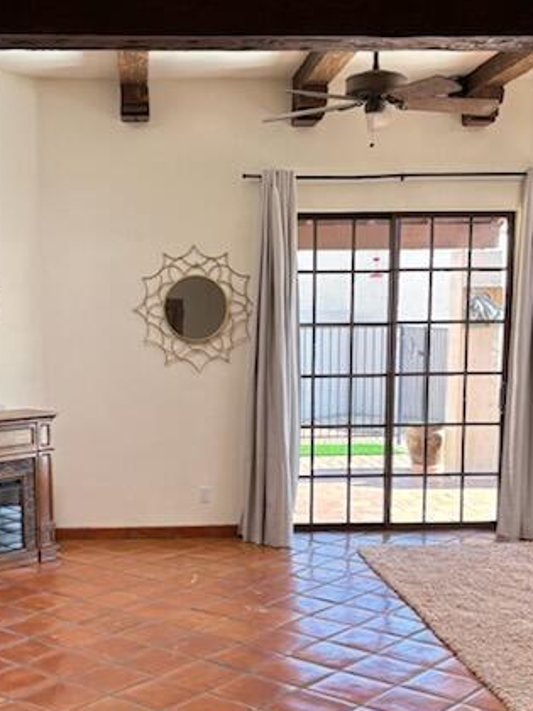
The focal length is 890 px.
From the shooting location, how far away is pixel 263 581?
17.2ft

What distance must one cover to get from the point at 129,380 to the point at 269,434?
109cm

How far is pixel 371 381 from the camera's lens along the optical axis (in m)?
6.70

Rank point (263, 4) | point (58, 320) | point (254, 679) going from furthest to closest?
point (58, 320) > point (254, 679) > point (263, 4)

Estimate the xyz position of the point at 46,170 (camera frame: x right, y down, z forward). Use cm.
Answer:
(-154, -128, 630)

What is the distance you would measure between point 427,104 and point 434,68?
1223 millimetres

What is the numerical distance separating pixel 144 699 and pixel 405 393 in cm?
379

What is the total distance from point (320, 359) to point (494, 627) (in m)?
2.71

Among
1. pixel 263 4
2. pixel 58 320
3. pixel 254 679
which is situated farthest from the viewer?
pixel 58 320

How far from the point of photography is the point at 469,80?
252 inches

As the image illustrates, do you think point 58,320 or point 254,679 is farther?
point 58,320

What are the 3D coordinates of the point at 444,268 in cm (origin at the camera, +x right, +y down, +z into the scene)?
(130, -62, 676)

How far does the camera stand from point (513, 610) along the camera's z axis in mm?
4675

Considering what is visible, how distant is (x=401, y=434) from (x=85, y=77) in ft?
11.2

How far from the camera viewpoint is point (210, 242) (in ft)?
21.1

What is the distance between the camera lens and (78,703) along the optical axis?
3390mm

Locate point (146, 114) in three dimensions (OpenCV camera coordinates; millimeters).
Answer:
(-827, -1624, 6233)

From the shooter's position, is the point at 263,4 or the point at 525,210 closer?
the point at 263,4

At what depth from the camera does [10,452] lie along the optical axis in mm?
5493

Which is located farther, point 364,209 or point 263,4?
point 364,209

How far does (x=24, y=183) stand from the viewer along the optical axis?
6217 mm

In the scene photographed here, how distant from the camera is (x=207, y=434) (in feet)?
21.1

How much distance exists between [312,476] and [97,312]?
2.00 meters
